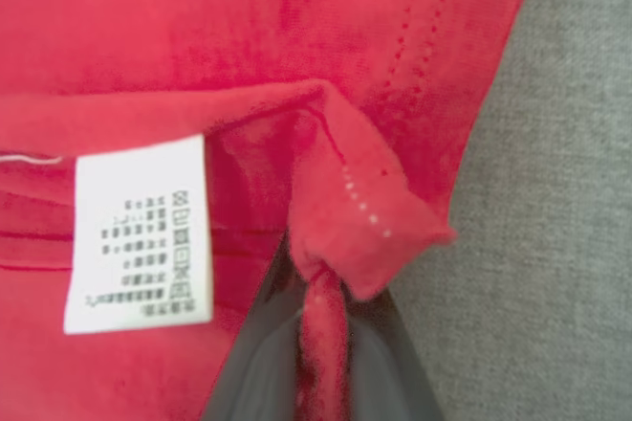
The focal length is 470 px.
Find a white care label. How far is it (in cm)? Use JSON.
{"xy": [140, 233], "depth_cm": 8.1}
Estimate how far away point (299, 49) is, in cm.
8.6
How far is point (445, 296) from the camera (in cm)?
9.2
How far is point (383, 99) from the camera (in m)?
0.083
